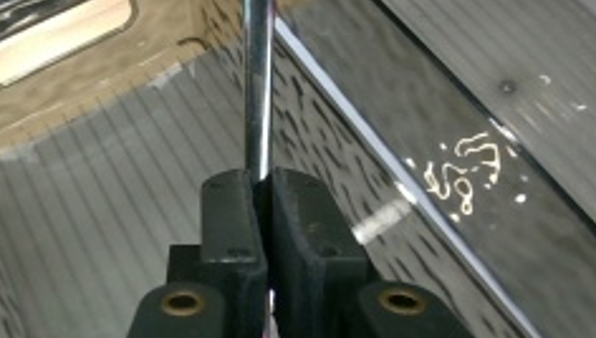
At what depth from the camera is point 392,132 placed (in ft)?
0.909

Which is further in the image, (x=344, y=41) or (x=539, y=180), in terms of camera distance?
(x=344, y=41)

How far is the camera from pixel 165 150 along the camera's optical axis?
0.278 meters

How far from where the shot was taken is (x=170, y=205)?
265 millimetres

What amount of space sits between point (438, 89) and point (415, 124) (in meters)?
0.030

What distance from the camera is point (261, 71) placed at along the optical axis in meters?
0.088

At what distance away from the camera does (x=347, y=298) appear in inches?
3.02

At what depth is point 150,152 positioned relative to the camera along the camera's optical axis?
0.907 feet

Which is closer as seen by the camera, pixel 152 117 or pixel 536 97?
pixel 152 117

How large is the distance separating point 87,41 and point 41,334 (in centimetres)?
14.6

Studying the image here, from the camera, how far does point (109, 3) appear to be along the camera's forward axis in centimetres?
26.0

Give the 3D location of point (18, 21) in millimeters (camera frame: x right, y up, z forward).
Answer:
(-127, 68, 234)

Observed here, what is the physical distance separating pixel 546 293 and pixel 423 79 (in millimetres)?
98

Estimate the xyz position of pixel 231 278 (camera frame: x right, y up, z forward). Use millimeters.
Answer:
(-10, -16, 77)

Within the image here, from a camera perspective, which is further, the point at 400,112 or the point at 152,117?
the point at 152,117

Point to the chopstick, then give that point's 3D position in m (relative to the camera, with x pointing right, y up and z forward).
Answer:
(256,26), at (-0.007, 0.022, 0.086)

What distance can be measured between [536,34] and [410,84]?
12.6 cm

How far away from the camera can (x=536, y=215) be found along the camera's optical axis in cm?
21.5
